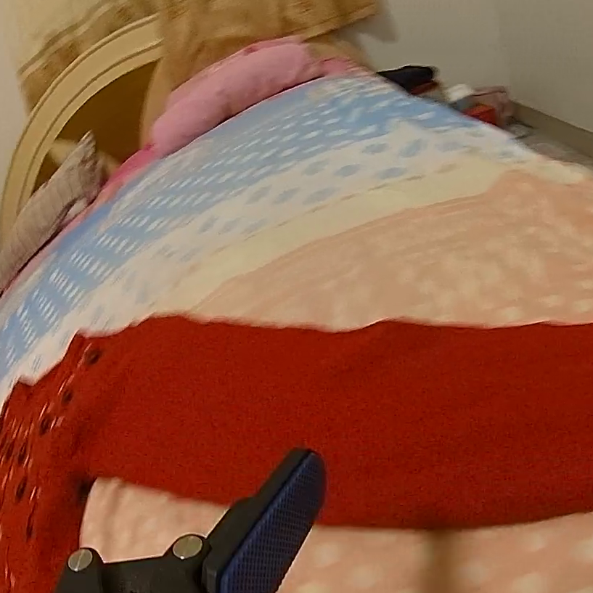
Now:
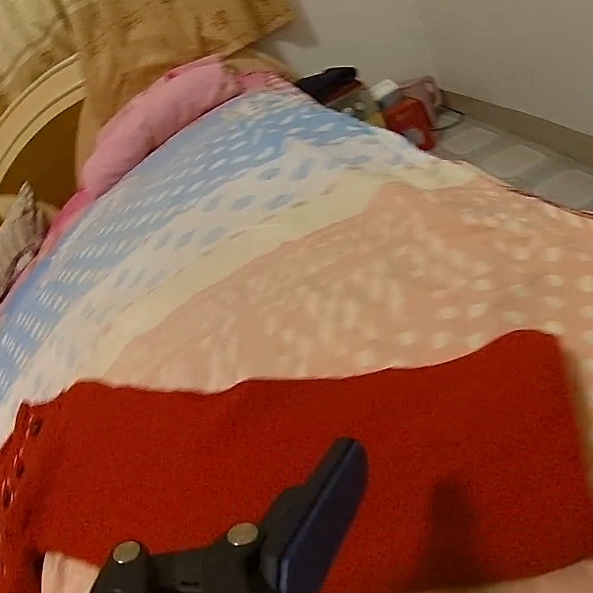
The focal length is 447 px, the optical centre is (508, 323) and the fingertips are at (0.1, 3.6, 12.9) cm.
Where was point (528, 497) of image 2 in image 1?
out of view
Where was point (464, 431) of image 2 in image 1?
out of view
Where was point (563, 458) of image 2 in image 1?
out of view
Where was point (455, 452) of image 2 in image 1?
out of view
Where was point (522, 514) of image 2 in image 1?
out of view
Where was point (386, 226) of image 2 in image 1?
[513, 207]
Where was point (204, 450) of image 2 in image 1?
[324, 383]
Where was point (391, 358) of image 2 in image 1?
[539, 315]
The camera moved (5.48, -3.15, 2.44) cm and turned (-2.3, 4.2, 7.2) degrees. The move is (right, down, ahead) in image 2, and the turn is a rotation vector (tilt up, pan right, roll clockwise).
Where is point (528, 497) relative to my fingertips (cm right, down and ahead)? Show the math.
Match in image 1: out of view, so can't triangulate
Depth by eye ≈ 14.5 cm
Right of the camera ≈ 0.7 cm
Down from the camera ≈ 6.0 cm
From the fingertips = (right, down, depth) - fingertips = (0.7, 6.0, 14.5) - (0.1, 3.6, 12.9) = (0.6, 2.4, 1.6) cm
If I closed now, would that point be between the fingertips? no
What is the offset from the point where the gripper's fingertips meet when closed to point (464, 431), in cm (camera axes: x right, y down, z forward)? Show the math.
Match in image 1: out of view, so can't triangulate
Depth by eye ≈ 16.8 cm
Right of the camera = (x - centre x) · depth / focal length = (464 - 508) · 16.8 / 447 = -1.7 cm
Down from the camera = (y - centre y) · depth / focal length = (431 - 323) · 16.8 / 447 = 4.1 cm
From the fingertips = (right, down, depth) - fingertips = (-1.7, 4.1, 16.8) - (0.1, 3.6, 12.9) = (-1.8, 0.5, 3.9) cm
If I closed now, would that point be between the fingertips? no
